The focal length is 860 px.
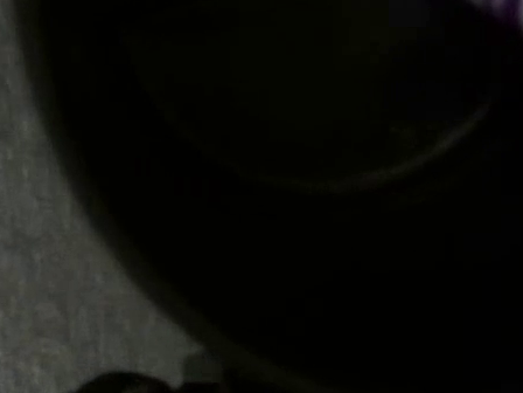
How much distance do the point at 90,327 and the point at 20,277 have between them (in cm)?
1.9

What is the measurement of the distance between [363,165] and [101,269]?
0.199ft

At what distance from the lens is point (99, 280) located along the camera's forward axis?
0.186 m

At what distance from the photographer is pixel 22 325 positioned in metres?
0.186

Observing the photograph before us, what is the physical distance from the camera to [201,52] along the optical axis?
0.165 meters

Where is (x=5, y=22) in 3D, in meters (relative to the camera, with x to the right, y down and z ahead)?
(-0.052, -0.035, 0.171)

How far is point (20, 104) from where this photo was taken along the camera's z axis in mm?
175

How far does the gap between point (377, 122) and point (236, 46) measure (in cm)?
3.1

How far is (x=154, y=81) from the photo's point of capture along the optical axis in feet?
0.544

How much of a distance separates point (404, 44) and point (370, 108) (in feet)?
0.043

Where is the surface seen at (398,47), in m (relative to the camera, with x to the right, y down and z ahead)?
(0.025, -0.028, 0.168)

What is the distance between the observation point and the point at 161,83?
16.6 centimetres

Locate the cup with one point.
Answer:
(411,288)

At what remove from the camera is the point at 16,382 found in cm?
18.9

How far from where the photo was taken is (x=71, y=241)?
0.601ft
